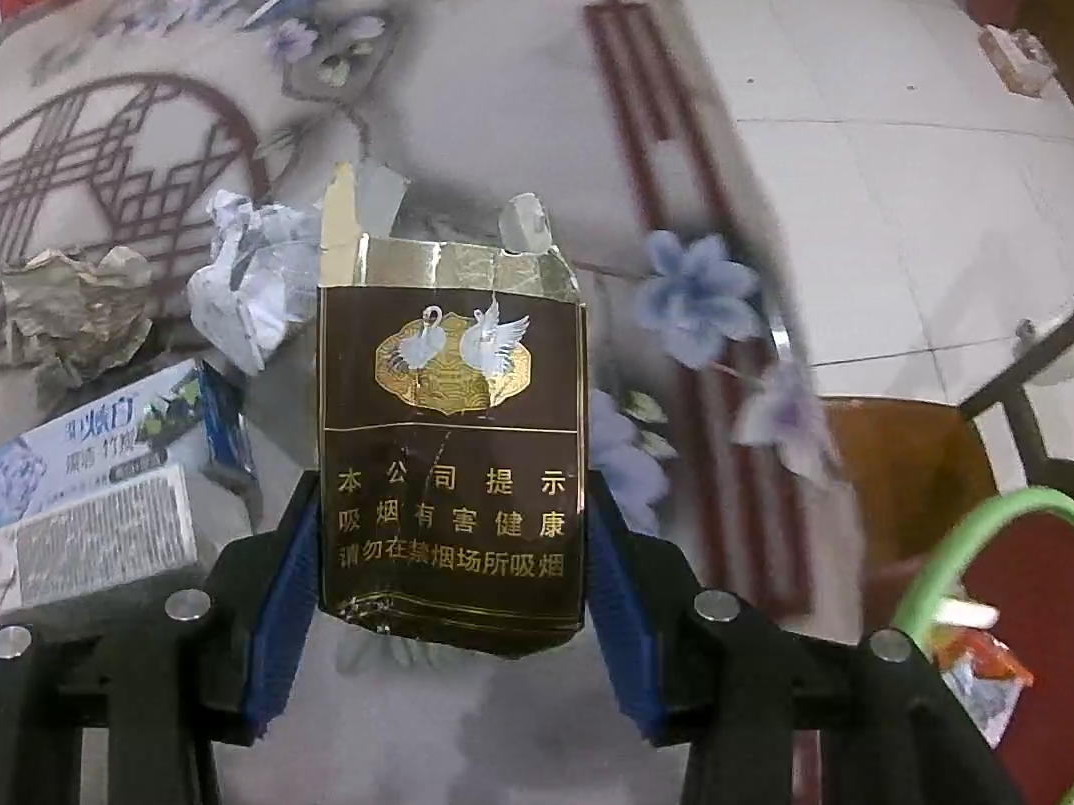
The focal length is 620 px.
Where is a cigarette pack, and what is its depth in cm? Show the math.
Pixel: (451, 455)
Opposite edges: (316, 434), (587, 434)
Size in the image = 587 - 316 = 271 px
Physical size ≈ 4.8 cm
Distance from the camera = focal length · physical size / size in the image = 620 · 4.8 / 271 = 11.0 cm
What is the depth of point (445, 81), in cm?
32.9
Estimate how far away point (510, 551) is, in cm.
10.4
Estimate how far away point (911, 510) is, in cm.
46.4
